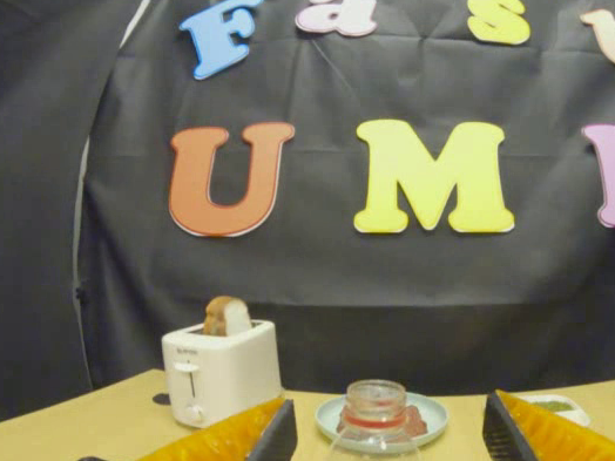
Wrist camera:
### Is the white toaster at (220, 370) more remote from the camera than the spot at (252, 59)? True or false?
false

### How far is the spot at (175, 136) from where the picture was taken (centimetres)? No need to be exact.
Approximately 93 centimetres.

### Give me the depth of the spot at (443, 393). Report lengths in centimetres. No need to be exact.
It's roughly 68 centimetres from the lens.

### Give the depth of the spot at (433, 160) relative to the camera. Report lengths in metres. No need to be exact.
It's roughly 0.79 metres from the lens.

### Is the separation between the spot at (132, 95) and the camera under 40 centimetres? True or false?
false

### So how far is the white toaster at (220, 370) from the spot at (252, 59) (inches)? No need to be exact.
They're about 34 inches apart.

